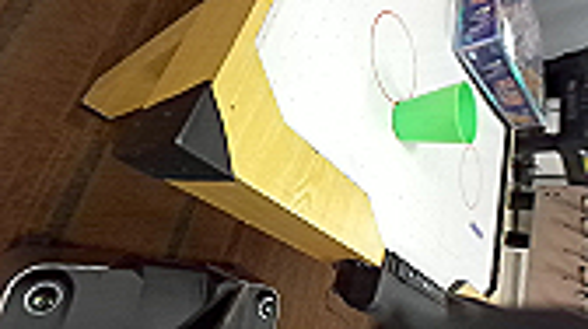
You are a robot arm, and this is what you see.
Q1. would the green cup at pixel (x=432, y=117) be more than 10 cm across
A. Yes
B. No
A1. B

